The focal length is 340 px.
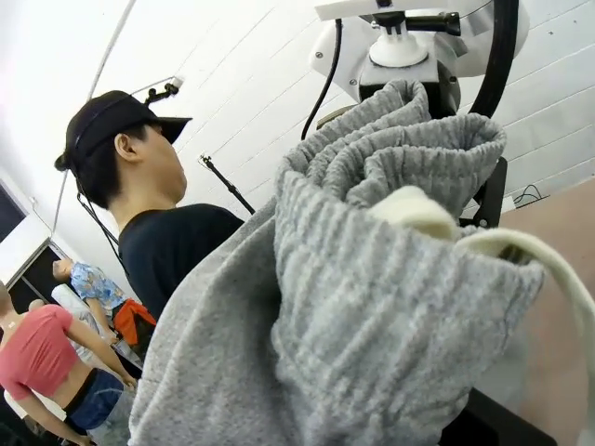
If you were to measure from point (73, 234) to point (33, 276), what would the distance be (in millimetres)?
1167

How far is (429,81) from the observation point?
0.19 m

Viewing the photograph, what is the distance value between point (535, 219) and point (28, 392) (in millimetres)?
2117

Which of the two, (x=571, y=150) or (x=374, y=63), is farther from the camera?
(x=571, y=150)

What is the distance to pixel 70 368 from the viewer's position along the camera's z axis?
128.7 cm

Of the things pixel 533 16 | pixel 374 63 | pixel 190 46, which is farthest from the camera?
pixel 190 46

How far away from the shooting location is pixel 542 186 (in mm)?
1598

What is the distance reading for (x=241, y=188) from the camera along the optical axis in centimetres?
237.8

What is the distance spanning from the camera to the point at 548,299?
488mm

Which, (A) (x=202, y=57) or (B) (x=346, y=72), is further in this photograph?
(A) (x=202, y=57)

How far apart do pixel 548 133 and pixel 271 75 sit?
5.150 ft

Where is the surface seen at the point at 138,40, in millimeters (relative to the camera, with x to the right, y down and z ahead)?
(-1024, -1204, 1766)

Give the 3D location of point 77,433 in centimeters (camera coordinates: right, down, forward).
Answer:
(-111.2, 104.8, 120.6)

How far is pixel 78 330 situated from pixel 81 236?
2.98m

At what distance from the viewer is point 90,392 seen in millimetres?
1260

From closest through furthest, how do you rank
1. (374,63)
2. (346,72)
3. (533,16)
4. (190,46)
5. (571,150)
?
(374,63), (346,72), (533,16), (571,150), (190,46)

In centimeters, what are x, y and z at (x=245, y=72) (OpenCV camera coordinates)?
(-29.4, -89.0, 179.0)

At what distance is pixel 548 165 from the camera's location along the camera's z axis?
149.8 cm

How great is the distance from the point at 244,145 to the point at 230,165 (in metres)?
0.23

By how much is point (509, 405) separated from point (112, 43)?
2585mm

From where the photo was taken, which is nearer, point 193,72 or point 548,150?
point 548,150

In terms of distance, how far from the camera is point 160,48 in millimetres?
1794

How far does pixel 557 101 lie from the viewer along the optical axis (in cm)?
125.9
